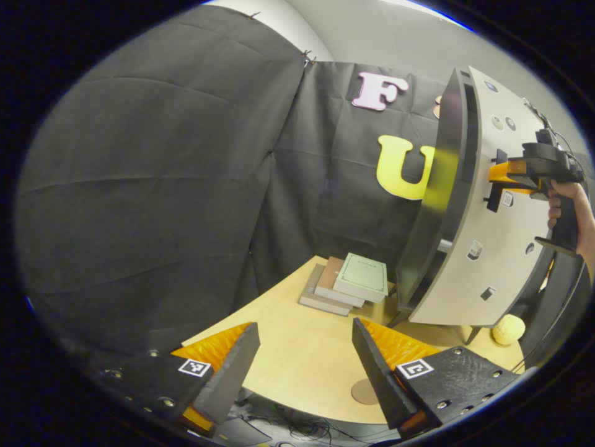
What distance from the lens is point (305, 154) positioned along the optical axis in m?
0.94

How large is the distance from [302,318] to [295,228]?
1.865ft

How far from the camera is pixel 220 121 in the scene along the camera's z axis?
0.65 metres

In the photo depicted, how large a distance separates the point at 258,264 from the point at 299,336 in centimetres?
70.4

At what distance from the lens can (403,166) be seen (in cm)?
80.6

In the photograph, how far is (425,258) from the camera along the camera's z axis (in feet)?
1.37

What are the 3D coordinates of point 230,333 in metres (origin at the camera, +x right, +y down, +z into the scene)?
(-0.051, 0.091, 0.119)

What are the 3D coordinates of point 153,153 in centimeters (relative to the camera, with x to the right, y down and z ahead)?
(-48.2, -26.4, 49.0)

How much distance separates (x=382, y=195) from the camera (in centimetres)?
85.6

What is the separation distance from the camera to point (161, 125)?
18.30 inches

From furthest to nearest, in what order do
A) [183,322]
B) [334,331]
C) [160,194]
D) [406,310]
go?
1. [183,322]
2. [160,194]
3. [334,331]
4. [406,310]

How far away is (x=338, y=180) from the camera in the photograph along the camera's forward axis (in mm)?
923

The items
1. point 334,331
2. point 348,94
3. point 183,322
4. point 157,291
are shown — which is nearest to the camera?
point 334,331

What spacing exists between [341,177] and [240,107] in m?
0.60

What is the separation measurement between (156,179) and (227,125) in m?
0.37

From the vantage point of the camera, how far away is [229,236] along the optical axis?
886 millimetres

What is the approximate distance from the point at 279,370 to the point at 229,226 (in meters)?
0.70

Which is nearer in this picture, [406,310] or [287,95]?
[406,310]

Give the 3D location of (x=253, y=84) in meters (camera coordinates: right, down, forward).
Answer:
(-0.213, -0.724, 0.677)

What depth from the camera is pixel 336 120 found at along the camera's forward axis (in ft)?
2.92

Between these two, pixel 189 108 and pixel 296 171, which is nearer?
pixel 189 108

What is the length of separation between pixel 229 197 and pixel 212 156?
0.725 ft

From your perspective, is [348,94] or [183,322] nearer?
[183,322]
